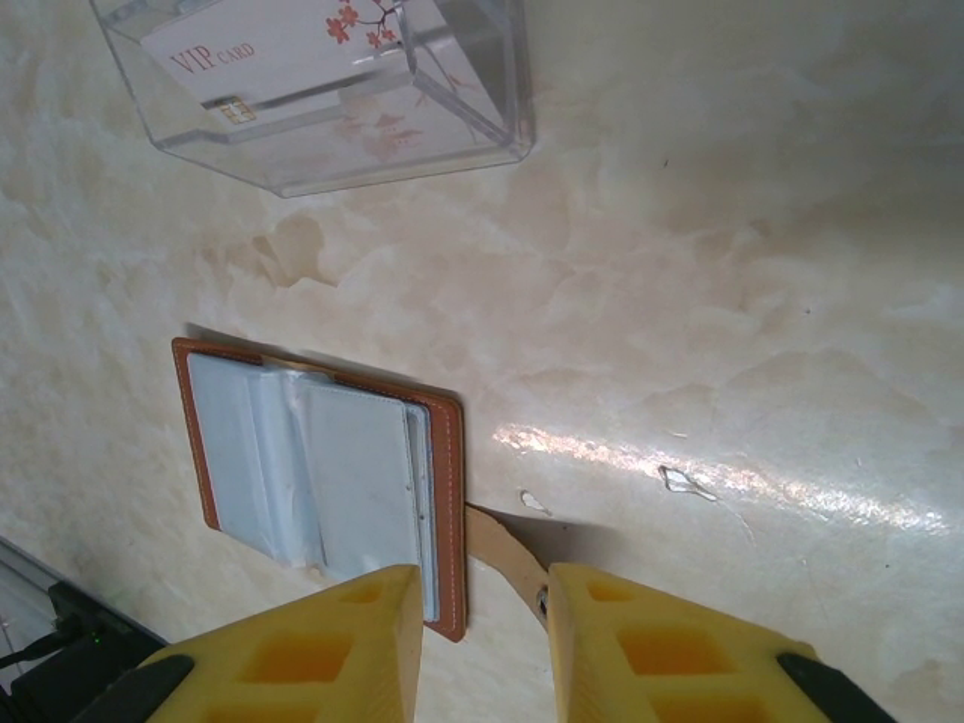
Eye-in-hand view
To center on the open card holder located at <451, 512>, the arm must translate left.
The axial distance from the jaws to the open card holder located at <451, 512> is 10.2 cm.
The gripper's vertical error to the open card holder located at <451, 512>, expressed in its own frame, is 6.8 cm down.
